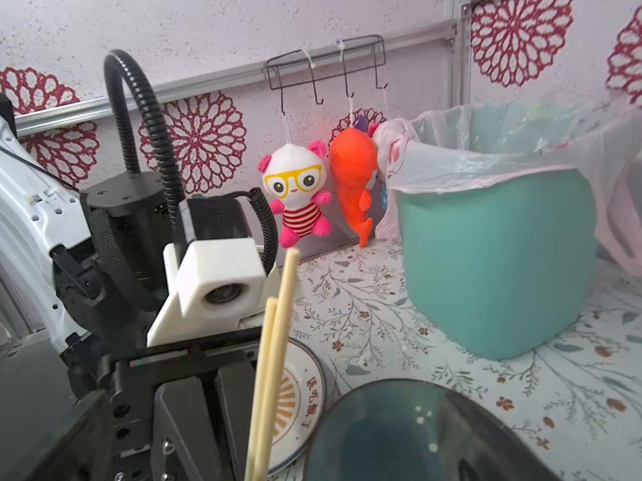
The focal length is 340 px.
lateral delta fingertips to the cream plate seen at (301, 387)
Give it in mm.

Around 32 mm right.

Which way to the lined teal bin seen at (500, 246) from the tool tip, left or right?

It's right for the lined teal bin seen at (500, 246).

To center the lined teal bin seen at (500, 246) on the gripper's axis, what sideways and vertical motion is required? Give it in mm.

The in-plane displacement from the gripper axis to the lined teal bin seen at (500, 246) amounts to 234 mm right and 95 mm down.

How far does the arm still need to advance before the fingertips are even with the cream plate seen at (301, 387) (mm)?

248 mm ahead.

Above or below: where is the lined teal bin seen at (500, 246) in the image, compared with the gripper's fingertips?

The lined teal bin seen at (500, 246) appears above the gripper's fingertips in the image.

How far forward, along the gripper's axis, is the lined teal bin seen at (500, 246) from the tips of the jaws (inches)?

Estimated 9.7 in.

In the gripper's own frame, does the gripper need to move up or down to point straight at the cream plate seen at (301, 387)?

In the gripper's frame, the vertical direction toward the cream plate seen at (301, 387) is down.

